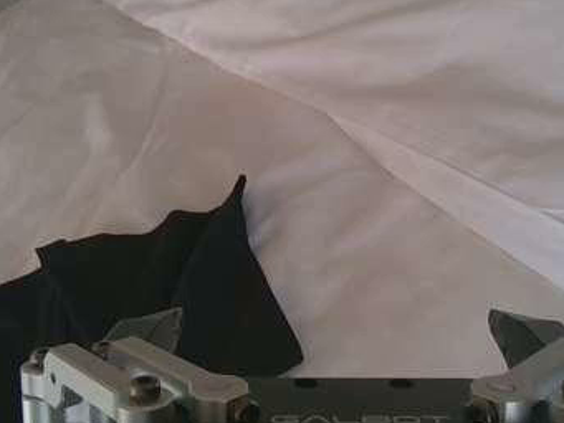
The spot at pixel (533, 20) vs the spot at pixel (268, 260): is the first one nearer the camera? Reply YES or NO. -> YES
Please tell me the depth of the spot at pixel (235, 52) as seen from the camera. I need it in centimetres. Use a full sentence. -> Measured from the camera, the spot at pixel (235, 52) is 61 centimetres away.
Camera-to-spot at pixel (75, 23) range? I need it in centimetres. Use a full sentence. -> Relative to the camera, the spot at pixel (75, 23) sits at a depth of 103 centimetres.
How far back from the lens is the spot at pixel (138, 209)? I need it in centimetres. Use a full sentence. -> Looking through the camera, the spot at pixel (138, 209) is about 52 centimetres away.
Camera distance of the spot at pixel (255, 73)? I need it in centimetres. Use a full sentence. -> The spot at pixel (255, 73) is at a depth of 57 centimetres.
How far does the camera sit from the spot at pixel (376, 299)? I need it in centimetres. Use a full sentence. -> Measured from the camera, the spot at pixel (376, 299) is 35 centimetres away.
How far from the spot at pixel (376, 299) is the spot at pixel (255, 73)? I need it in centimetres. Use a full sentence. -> A straight line from the spot at pixel (255, 73) to the spot at pixel (376, 299) would be 29 centimetres long.
